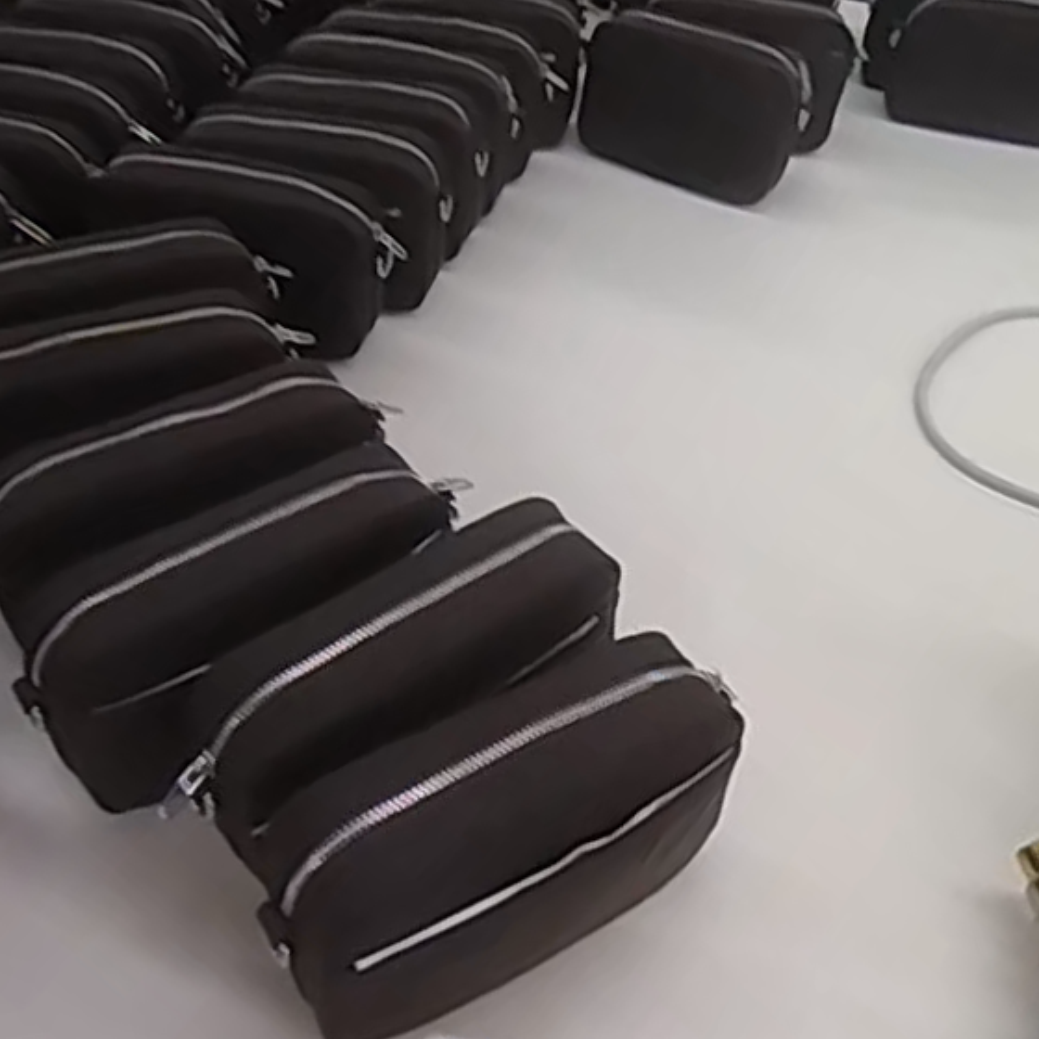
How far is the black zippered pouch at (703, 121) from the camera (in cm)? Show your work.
Endpoints: (583, 77), (796, 140)
True size ≈ 19.3 cm
Size in the image = √((796 − 583)² + (140 − 77)²) = 222 px
Focal length ≈ 1060 px
Distance = focal length × true size / size in the image = 1060 × 19.3 / 222 = 92.2 cm
